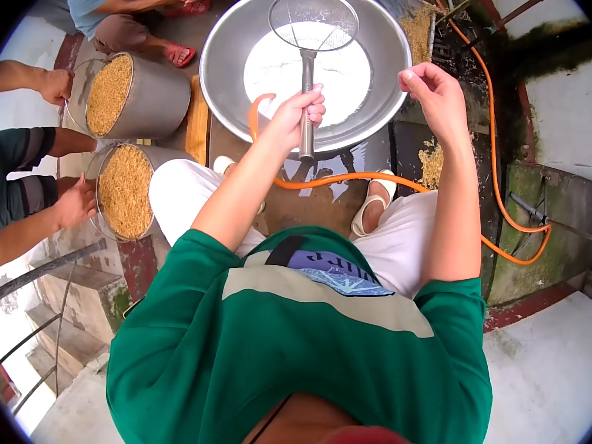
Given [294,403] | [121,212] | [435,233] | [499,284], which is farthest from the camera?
[499,284]

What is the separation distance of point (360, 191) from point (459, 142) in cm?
58.8

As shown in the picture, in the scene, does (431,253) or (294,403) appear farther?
(431,253)

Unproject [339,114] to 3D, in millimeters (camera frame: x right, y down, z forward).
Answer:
(147, -374, 721)

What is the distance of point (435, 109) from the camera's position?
201 millimetres

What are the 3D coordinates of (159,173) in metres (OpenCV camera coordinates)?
(-0.257, -0.091, 0.367)

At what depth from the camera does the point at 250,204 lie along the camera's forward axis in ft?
1.123

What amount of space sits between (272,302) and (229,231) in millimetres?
158

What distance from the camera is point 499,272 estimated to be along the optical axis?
2.423 ft

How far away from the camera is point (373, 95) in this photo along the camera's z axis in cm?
65.7

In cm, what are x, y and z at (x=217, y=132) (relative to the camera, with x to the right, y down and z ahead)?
(-30.0, -33.7, 78.2)

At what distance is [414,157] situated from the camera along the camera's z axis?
0.712 m

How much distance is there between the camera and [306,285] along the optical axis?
0.775ft

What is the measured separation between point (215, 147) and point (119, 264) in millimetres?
600

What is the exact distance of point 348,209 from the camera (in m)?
0.810

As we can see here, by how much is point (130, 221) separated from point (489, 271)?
144.6 cm

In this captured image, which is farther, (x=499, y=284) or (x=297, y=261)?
(x=499, y=284)

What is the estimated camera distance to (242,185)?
332 millimetres

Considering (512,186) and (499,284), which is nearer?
(512,186)

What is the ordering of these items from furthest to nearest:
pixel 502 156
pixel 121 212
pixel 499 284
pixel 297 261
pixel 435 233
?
pixel 499 284, pixel 502 156, pixel 121 212, pixel 297 261, pixel 435 233

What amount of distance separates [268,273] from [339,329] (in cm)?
10.1

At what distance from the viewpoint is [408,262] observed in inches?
13.76

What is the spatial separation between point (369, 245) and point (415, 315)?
189 millimetres
